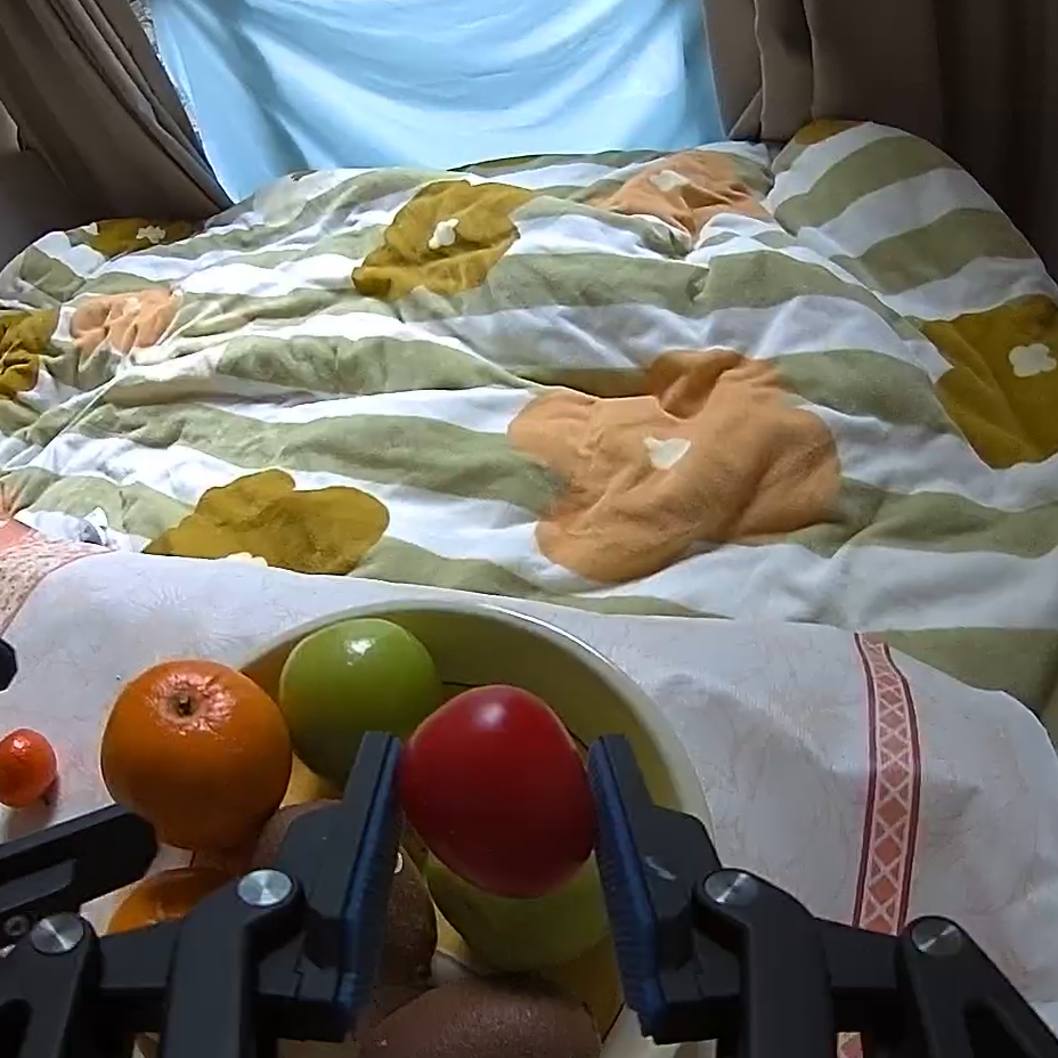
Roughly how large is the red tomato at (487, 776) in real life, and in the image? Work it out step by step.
True span ≈ 3.6 cm
Edges: (437, 710), (566, 879)
Apparent span = sqrt((566 - 437)^2 + (879 - 710)^2) = 213 px
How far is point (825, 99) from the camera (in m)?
0.715
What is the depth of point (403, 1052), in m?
0.145
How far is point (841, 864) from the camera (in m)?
0.180
